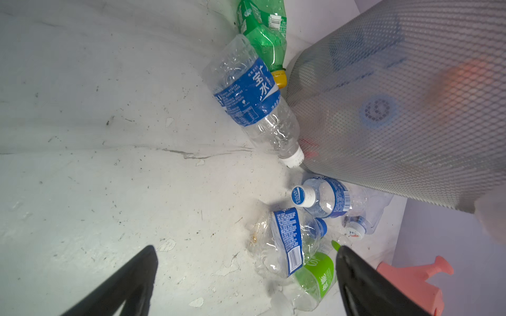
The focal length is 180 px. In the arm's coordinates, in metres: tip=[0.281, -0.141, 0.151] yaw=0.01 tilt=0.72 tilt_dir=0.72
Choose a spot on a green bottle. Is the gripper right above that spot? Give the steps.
Green bottle: at (267, 40)
Where the gripper would land: (181, 200)
Error right in the picture ~ 0.090 m
Error up in the picture ~ 0.177 m
Picture right, in the arm's axes = (cos(yaw), sin(yaw)) = (cos(0.01), sin(0.01)) = (1.000, 0.010)
Picture up, in the arm's axes = (-sin(yaw), cos(yaw)) = (-0.010, 1.000)
Move = error right * picture right + error up * picture up = 0.090 * (1.000, 0.010) + 0.177 * (-0.010, 1.000) = (0.088, 0.178) m
Goal = tip + move = (0.281, -0.141) + (0.088, 0.178) = (0.369, 0.037) m
Length of the move = sqrt(0.088**2 + 0.178**2) = 0.199 m
Lined up (within 0.02 m)? 0.199 >= 0.02, so no
